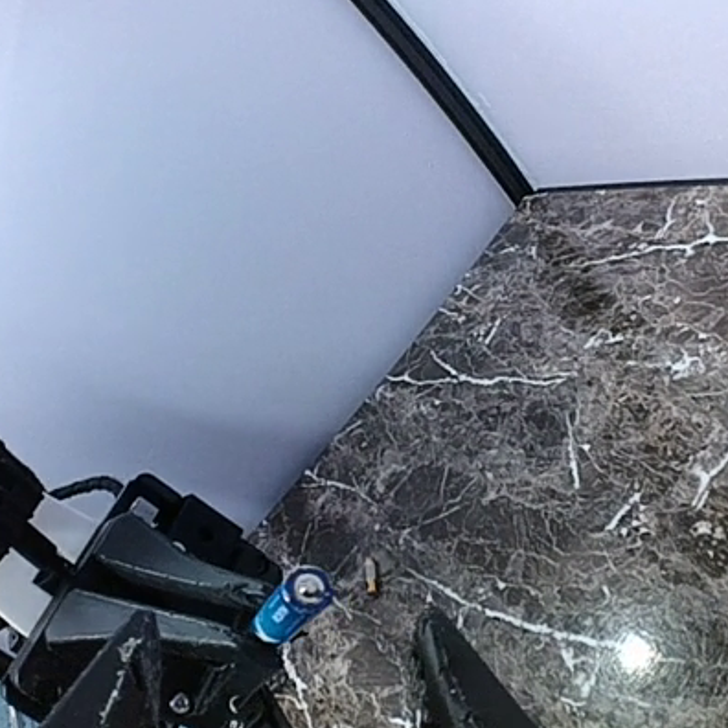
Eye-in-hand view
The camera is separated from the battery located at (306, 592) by 117 mm.
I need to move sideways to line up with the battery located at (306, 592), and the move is 4 mm to the right.
